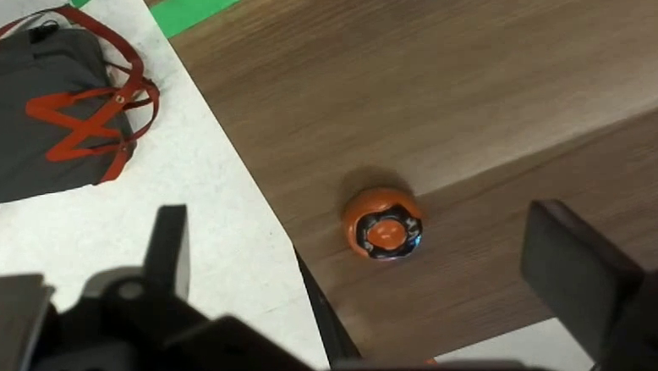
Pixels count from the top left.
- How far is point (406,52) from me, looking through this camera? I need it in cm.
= 44.4
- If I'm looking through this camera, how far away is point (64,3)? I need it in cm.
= 106.2
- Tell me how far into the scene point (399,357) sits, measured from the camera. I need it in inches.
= 23.9
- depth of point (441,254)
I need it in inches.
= 21.4
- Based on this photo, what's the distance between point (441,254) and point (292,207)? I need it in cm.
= 13.5
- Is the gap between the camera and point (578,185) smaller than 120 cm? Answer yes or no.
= Yes.
